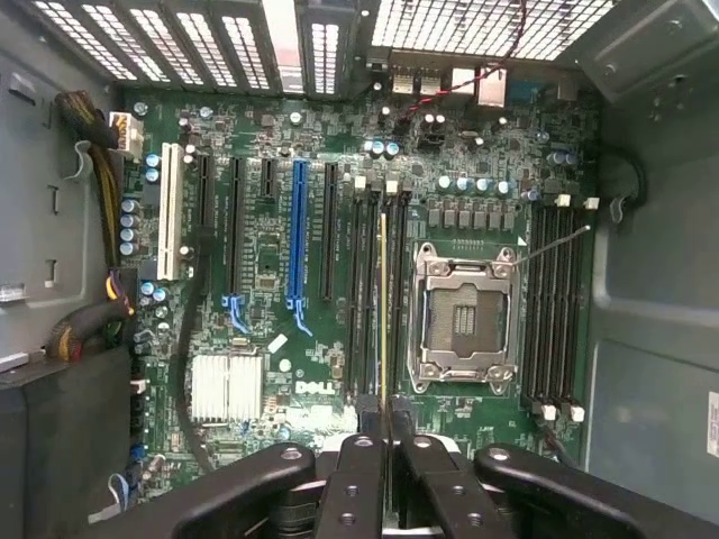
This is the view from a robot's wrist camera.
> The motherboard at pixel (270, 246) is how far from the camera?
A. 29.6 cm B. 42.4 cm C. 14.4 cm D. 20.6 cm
A
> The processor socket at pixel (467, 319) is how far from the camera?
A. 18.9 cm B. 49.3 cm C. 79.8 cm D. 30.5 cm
D
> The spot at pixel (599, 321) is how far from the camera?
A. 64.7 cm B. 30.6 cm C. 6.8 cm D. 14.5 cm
B
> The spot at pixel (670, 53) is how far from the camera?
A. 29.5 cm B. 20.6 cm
B
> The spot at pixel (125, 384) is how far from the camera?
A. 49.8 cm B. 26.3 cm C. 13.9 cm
B
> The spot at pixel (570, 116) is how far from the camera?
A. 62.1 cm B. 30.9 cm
B
